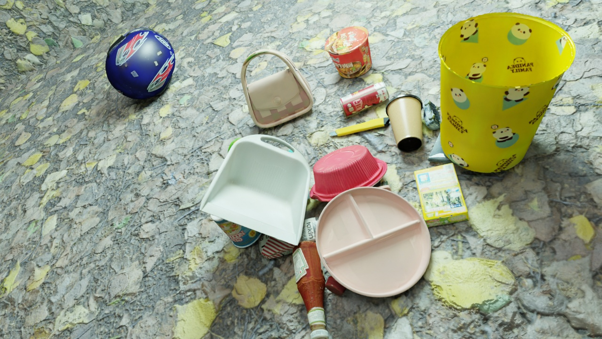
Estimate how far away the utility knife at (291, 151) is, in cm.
114.0
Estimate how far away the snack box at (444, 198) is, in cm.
92.5
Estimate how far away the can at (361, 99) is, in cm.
121.1
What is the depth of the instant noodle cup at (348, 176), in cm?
100.3
